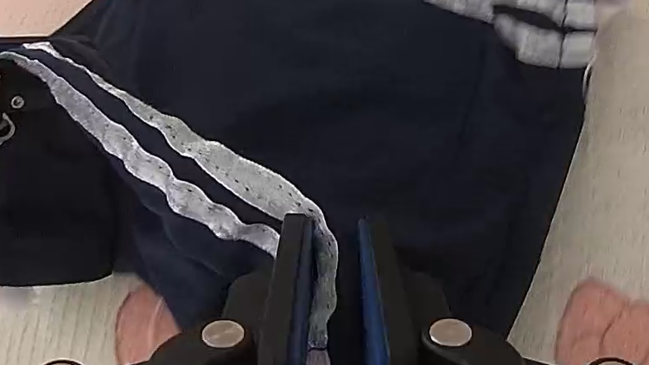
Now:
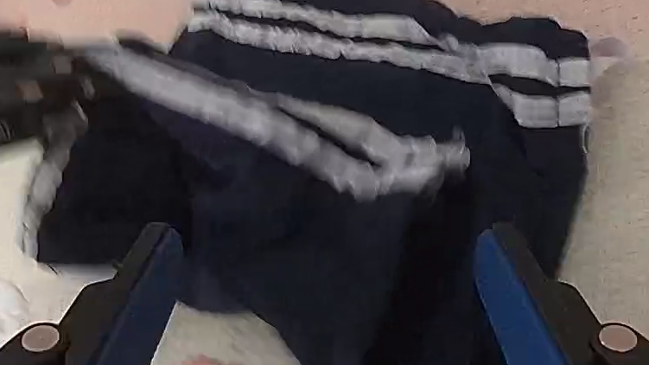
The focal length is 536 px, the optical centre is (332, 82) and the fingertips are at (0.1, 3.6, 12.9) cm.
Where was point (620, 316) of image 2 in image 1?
[604, 266]
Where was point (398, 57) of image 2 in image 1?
out of view
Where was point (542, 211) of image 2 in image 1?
[538, 148]
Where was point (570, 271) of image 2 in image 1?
[560, 212]
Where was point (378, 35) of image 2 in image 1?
out of view
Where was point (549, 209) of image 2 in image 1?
[545, 147]
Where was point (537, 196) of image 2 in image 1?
[536, 132]
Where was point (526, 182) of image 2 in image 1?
[523, 117]
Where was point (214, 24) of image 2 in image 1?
out of view
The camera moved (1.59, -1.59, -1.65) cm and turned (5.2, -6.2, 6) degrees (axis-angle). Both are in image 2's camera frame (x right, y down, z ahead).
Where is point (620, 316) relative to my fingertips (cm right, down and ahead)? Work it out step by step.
Match in image 1: (604, 266)
Lens distortion: large, but it mostly cancels out here
Corrected for the turn = (604, 266) rotated by (-5.2, 6.2, -6) degrees = (716, 301)
Disparity in x = 716 - 620 = 96 px
Pixels from centre = 716 - 332 = 384 px
Depth = (focal length * move right - pixels from centre * move ahead) / disparity = (536 * 1.59 - 384 * (-1.65)) / 96 = (852.24 - (-633.6)) / 96 = 1485.84 / 96 = 15.5 cm
Right of the camera ~ 10.1 cm
Down from the camera ~ 8.2 cm
From the fingertips = (right, down, depth) - fingertips = (10.1, 8.2, 15.5) - (0.1, 3.6, 12.9) = (10.0, 4.6, 2.6) cm
Between the fingers? no
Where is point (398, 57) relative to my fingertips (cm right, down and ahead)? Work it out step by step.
Match in image 1: out of view, so can't triangulate
Depth ~ 25.0 cm
Right of the camera = (x - centre x) * depth / focal length = (398 - 332) * 25.0 / 536 = 3.1 cm
Down from the camera = (y - centre y) * depth / focal length = (57 - 82) * 25.0 / 536 = -1.2 cm
From the fingertips = (right, down, depth) - fingertips = (3.1, -1.2, 25.0) - (0.1, 3.6, 12.9) = (3.0, -4.8, 12.1) cm
Between the fingers? no
